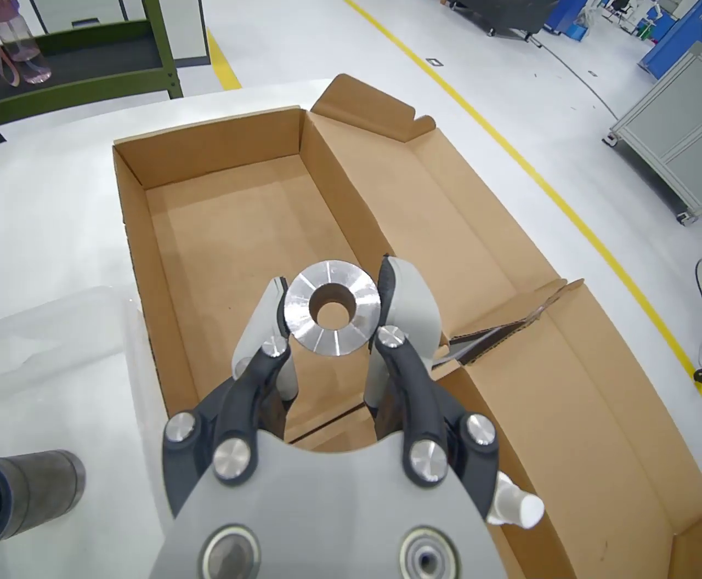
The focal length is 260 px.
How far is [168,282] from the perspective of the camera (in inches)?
10.75

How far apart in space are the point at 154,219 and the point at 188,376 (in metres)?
0.189

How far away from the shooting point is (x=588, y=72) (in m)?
2.730

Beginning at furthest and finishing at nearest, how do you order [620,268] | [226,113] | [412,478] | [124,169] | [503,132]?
[503,132] → [620,268] → [226,113] → [124,169] → [412,478]

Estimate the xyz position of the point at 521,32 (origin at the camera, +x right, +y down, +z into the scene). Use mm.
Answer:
(2121, -2841, 2700)

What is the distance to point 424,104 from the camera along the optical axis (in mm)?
1596

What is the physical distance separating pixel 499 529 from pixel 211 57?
2.153m

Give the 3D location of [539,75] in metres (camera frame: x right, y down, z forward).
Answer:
(1.917, -1.925, 2.266)

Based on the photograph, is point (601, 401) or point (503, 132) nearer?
point (601, 401)

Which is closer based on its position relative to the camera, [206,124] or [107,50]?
[206,124]

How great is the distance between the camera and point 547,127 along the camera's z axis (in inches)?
71.28

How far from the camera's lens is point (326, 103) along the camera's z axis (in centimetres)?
32.2

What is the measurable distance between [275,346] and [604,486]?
34.7 centimetres

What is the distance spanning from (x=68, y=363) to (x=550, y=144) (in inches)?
98.10

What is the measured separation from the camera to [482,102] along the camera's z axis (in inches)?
69.43

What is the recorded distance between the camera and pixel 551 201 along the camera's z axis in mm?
1412

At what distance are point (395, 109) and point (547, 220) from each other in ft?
4.606

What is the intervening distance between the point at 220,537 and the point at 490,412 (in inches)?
8.60

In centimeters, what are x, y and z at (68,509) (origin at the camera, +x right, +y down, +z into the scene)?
(-21.4, 18.4, 18.4)

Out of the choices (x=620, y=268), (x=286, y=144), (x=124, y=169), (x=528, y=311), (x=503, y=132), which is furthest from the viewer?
(x=503, y=132)

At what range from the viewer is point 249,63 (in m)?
1.484

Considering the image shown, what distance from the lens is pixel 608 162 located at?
1815mm

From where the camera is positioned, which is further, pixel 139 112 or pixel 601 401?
pixel 139 112
